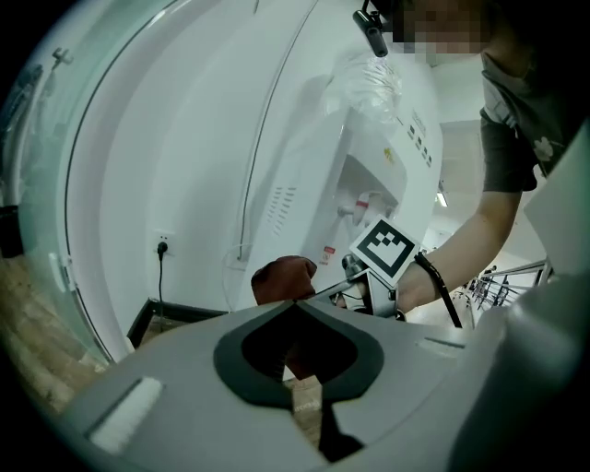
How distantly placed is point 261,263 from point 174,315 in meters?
0.524

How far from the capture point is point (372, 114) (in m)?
0.271

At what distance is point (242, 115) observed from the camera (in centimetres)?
36.2

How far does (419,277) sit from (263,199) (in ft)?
1.497

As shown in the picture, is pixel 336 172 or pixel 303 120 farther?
pixel 303 120

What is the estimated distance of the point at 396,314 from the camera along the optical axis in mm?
116

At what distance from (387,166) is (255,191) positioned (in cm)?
39.0

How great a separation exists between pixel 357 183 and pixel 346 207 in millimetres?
52

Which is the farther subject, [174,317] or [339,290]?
[174,317]

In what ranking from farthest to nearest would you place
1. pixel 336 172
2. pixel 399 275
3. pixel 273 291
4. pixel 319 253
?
pixel 319 253 → pixel 336 172 → pixel 273 291 → pixel 399 275

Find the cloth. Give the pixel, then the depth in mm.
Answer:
(285, 277), 183 mm

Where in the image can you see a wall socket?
[169,237]

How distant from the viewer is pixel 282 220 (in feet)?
1.060

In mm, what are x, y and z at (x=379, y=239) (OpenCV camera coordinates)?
(95, 6, 143)

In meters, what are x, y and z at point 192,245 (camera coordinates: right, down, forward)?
(-0.364, 0.043, 0.429)

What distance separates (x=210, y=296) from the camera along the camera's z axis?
1.664 feet

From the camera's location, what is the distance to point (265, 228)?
1.338ft

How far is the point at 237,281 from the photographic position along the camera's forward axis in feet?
1.733

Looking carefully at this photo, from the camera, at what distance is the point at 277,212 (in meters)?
0.360
